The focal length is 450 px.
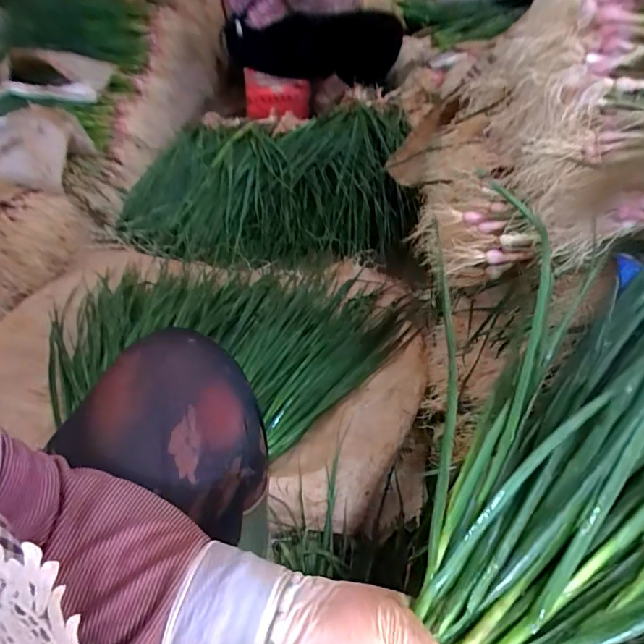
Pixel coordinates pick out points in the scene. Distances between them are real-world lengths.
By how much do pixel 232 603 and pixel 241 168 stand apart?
1159mm

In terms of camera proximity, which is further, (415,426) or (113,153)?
(113,153)

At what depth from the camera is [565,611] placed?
261mm

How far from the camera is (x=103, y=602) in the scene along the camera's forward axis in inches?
10.25

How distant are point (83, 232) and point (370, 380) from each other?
0.845m

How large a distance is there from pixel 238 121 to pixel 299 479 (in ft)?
4.099

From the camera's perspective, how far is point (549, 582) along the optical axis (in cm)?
27.0

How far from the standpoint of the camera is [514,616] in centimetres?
26.4

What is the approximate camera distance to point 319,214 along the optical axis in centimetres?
113.5

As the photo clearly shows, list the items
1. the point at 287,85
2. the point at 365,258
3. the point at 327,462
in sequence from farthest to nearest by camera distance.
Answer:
1. the point at 287,85
2. the point at 365,258
3. the point at 327,462

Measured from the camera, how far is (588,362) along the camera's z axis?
1.145ft

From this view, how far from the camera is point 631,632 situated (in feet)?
0.805

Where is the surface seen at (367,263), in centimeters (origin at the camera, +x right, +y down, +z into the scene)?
(10.8, -13.7, 105.6)

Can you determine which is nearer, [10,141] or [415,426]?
[415,426]

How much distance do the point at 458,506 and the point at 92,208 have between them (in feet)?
3.915

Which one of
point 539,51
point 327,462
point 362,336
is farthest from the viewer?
point 362,336

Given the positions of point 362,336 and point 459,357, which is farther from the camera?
point 362,336

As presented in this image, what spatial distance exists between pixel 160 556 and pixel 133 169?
50.66 inches

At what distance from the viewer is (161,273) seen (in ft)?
3.502

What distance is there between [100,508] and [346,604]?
6.49 inches

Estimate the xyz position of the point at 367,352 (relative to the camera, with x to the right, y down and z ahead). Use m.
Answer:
(0.085, 0.057, 0.826)

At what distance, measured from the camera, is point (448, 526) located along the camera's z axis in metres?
0.290

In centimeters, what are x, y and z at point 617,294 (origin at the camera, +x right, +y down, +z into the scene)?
(24.0, -2.2, 36.3)
